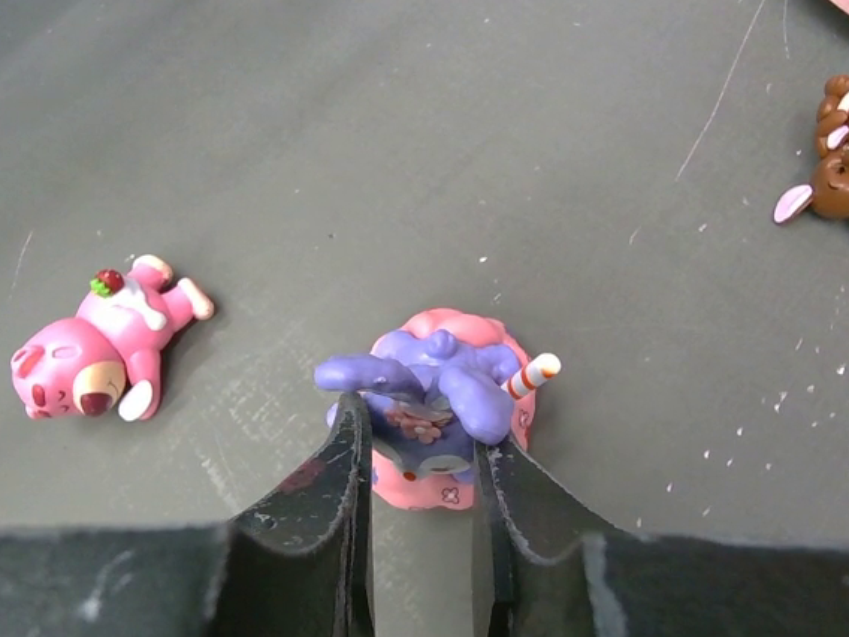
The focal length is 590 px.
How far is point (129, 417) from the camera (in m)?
0.20
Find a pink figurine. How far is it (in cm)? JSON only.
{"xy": [76, 367], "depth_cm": 18.5}
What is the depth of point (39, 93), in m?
0.28
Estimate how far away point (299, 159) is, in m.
0.24
